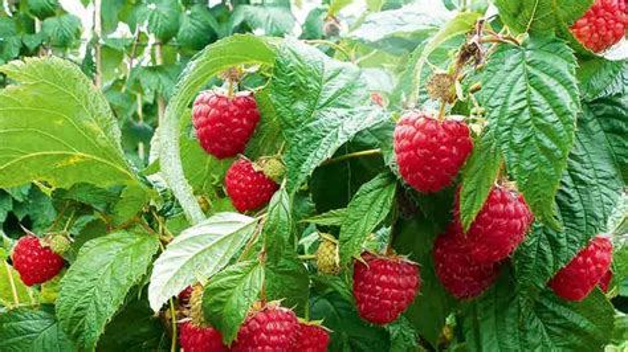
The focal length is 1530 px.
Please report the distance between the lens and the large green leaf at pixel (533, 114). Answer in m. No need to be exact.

0.42

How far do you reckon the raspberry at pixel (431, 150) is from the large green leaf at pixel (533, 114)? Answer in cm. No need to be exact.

3

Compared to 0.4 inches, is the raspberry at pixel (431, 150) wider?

Yep.

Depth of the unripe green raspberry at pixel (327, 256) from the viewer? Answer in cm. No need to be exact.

49

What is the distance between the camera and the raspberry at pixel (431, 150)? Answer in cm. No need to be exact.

44

